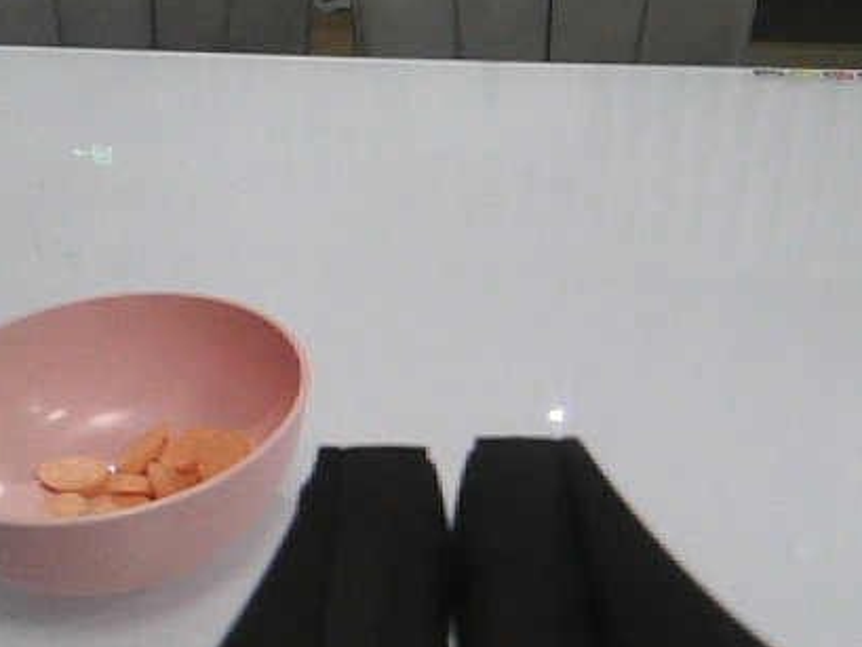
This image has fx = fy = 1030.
1. Relative to the gripper, how far over to the left or right is the pink bowl at column 83, row 376, in centimeters? Round it.
14 left
2. Compute the distance along the gripper's forward axis from the finger tips to the pink bowl at column 83, row 376. Measure in centimeters. Round it. Leave out the unit.
26
